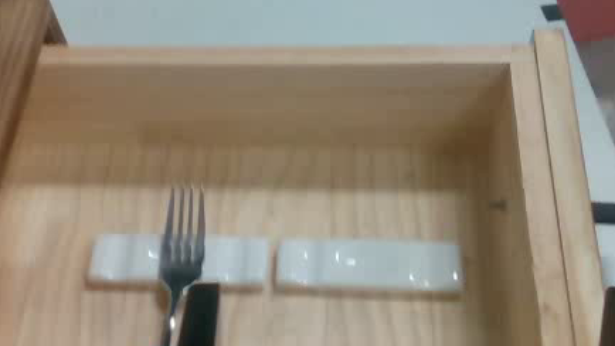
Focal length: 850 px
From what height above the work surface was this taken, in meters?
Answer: 0.459
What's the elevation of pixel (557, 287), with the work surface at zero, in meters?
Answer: 0.083
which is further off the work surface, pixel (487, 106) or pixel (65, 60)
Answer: pixel (65, 60)
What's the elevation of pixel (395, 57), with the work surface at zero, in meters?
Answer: 0.089
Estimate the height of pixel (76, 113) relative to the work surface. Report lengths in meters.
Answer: 0.037
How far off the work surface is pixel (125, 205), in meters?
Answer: 0.000
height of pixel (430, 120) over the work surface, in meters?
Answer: 0.032
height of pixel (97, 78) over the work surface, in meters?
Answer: 0.073
